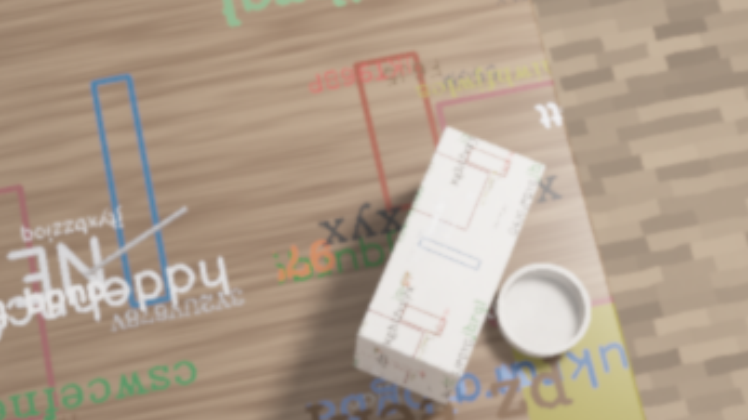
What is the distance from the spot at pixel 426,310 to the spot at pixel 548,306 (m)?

0.113

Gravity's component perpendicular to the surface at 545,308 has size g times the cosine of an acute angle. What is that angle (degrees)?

0

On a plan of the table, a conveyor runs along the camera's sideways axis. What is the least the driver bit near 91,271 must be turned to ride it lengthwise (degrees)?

36

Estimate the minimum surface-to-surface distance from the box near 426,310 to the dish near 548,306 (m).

0.004

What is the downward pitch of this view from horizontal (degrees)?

73

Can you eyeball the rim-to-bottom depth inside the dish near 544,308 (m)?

0.013

